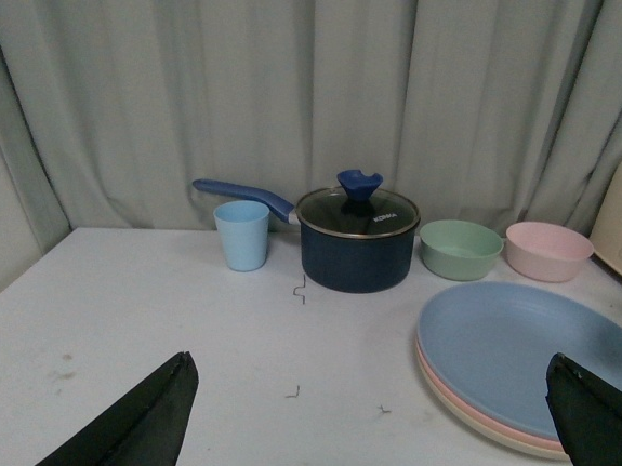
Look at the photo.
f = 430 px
Q: whats the distance gripper tips -> the blue plate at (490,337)
A: Approximately 433 mm.
Q: Ignoring left-right and up-down, how far ahead of the fingers along the gripper's pointing direction is the pot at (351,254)?
A: That'd be 400 mm.
